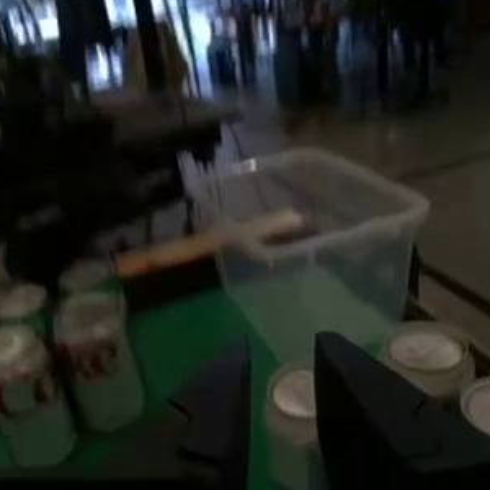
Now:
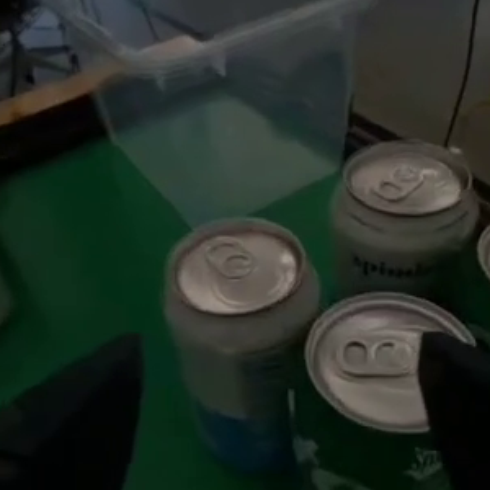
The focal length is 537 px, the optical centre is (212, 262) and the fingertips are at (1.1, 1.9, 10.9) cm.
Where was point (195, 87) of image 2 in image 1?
[293, 266]
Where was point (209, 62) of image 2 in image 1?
[305, 255]
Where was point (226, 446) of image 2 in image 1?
out of view
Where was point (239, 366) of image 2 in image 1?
[306, 454]
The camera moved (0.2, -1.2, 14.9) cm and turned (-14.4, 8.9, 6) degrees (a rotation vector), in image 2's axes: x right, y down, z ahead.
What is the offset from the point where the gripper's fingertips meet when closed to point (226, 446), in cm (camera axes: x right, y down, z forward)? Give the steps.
Match in image 1: out of view, so can't triangulate
Depth by eye ≈ 25.4 cm
Right of the camera = (x - centre x) · depth / focal length = (226 - 212) · 25.4 / 537 = 0.7 cm
Down from the camera = (y - centre y) · depth / focal length = (446 - 262) · 25.4 / 537 = 8.7 cm
Offset = (right, down, depth) - fingertips = (0.7, 8.7, 25.4) - (1.1, 1.9, 10.9) = (-0.4, 6.8, 14.5) cm
If I closed now, would that point be between the fingertips? no
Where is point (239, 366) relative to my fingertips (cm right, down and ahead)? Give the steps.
Match in image 1: (306, 454)
Lens distortion: small
Corrected for the turn = (306, 454) rotated by (14.4, -8.9, -6) degrees = (230, 304)
Disparity in y = 304 - 366 = -62 px
Pixels from centre = 304 - 262 = 42 px
Depth = (focal length · move down - pixels from centre · move ahead) / disparity = (537 · (-1.2) - 42 · 14.9) / (-62) = (-644.4 - 625.8) / (-62) = -1270.2 / (-62) = 20.5 cm
Right of the camera = (x - centre x) · depth / focal length = (239 - 212) · 20.5 / 537 = 1.0 cm
Down from the camera = (y - centre y) · depth / focal length = (366 - 262) · 20.5 / 537 = 4.0 cm
Offset = (right, down, depth) - fingertips = (1.0, 4.0, 20.5) - (1.1, 1.9, 10.9) = (-0.1, 2.1, 9.6) cm
If I closed now, would that point be between the fingertips? no
